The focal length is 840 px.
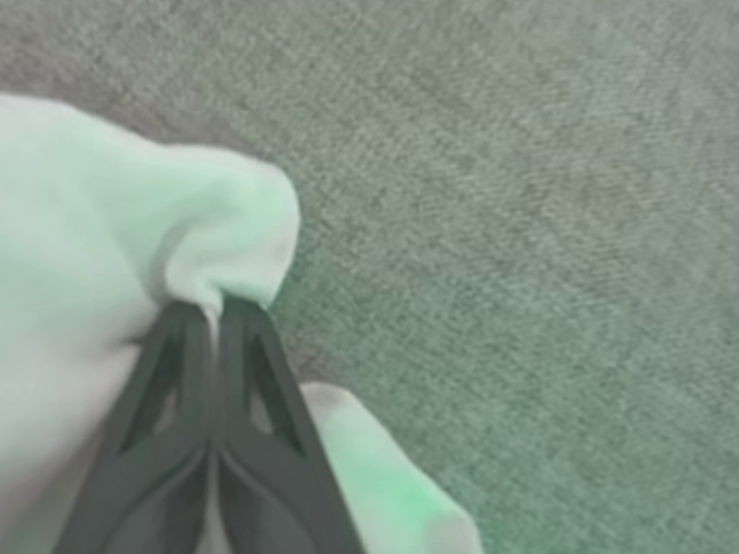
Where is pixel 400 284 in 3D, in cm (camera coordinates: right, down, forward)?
(0.4, 0.1, 11.5)

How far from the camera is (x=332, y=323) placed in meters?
0.109

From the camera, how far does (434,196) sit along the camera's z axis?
118 mm

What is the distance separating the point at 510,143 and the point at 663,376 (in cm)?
4.0

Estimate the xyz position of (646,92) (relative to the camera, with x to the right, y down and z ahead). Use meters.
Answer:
(0.041, -0.028, 0.134)

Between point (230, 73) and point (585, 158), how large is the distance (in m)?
0.054

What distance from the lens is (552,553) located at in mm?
125

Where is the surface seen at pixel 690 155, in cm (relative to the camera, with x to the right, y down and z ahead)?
(4.8, -1.9, 13.7)

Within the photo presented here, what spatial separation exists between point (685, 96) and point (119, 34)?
0.087m

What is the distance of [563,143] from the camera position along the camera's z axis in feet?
0.417

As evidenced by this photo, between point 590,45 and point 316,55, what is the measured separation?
1.72 inches

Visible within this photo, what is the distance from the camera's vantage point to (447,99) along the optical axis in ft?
0.391

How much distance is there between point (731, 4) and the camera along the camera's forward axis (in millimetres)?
142

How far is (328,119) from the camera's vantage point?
0.112 metres

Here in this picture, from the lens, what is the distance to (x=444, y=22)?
0.392ft

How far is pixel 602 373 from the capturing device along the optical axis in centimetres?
12.8

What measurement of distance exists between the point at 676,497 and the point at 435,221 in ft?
0.175
